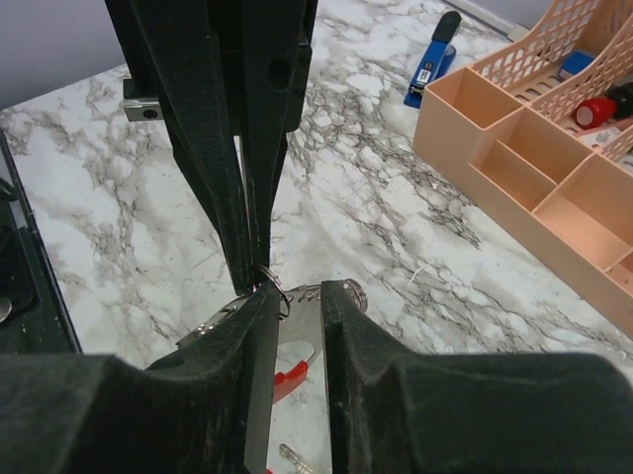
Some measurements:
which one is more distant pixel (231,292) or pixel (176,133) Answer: pixel (231,292)
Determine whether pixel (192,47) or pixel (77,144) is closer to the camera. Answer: pixel (192,47)
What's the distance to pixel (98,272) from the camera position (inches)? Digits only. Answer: 15.7
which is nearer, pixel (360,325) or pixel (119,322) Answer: pixel (360,325)
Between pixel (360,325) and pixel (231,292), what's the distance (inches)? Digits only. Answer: 12.0
